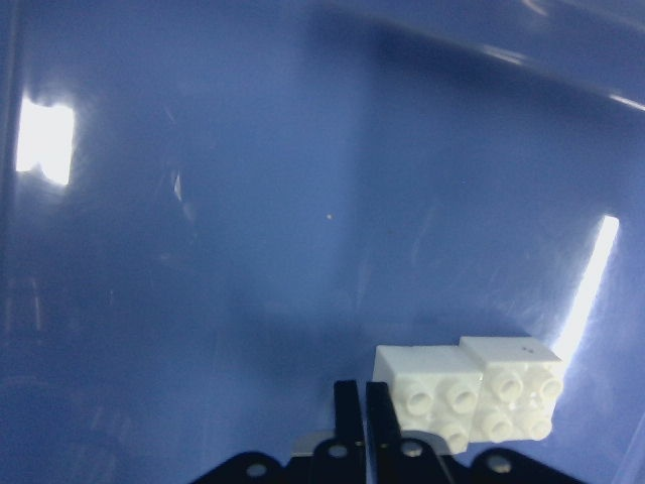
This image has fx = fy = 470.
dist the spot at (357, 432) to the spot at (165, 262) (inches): 3
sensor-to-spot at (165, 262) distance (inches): 6
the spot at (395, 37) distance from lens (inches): 5
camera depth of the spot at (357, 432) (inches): 5
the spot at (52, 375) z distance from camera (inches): 6
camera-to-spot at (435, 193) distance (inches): 6
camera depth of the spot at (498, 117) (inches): 6
